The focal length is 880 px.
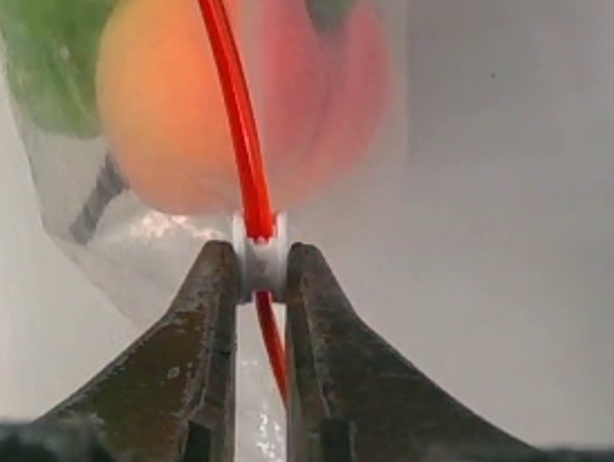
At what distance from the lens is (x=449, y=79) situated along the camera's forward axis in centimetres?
36.4

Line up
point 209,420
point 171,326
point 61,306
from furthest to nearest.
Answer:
point 61,306 > point 171,326 > point 209,420

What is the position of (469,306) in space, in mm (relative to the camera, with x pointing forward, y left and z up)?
(356, -65, -29)

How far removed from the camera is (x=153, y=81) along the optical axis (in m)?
0.20

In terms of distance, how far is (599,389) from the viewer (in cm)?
35.5

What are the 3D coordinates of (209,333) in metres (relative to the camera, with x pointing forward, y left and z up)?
(0.104, 0.012, -0.012)

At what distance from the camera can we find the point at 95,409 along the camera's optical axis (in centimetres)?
8.1

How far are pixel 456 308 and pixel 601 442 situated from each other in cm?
7.6

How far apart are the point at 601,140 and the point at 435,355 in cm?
11.3

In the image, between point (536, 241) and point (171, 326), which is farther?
point (536, 241)

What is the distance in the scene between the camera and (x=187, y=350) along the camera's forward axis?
9.7cm

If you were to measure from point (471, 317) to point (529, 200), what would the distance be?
0.175ft

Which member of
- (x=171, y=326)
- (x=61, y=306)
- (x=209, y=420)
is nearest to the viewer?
(x=209, y=420)

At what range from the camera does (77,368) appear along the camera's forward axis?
1.132 feet

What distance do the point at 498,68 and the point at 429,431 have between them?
0.31 metres

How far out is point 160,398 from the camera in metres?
0.09

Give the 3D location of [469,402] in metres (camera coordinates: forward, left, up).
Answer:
(0.352, -0.063, -0.067)

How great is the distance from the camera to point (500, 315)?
1.168 ft

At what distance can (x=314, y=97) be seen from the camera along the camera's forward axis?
0.689 feet

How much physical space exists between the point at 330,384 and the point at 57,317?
0.28 meters

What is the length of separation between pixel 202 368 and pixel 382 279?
265 millimetres

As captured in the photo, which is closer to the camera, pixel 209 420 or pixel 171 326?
pixel 209 420
